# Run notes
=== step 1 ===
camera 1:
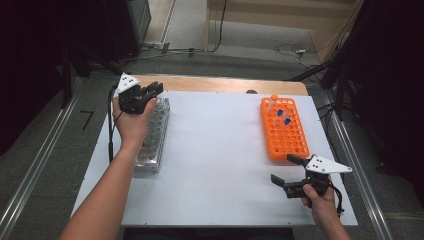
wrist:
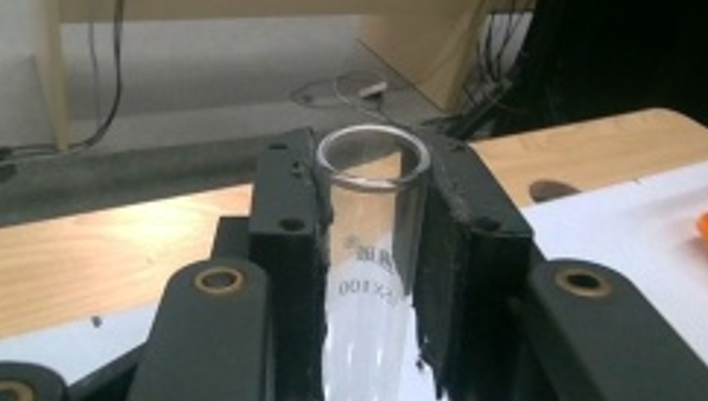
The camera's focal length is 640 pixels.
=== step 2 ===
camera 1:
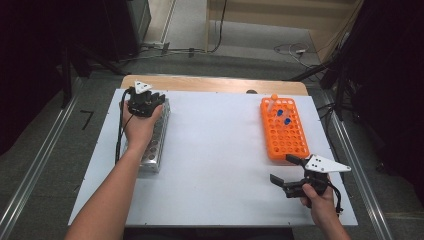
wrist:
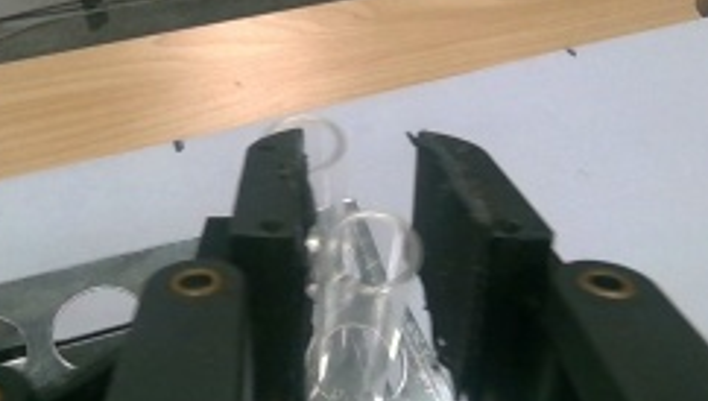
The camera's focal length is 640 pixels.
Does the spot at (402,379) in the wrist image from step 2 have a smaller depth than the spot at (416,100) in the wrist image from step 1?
Yes
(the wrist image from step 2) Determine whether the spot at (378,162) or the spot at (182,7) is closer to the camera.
The spot at (378,162)
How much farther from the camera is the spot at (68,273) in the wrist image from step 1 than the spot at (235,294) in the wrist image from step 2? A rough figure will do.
27 cm
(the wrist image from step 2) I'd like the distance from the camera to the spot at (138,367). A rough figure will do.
6 cm
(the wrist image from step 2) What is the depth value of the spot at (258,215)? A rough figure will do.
8 cm
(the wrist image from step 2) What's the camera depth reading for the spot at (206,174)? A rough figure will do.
25 cm
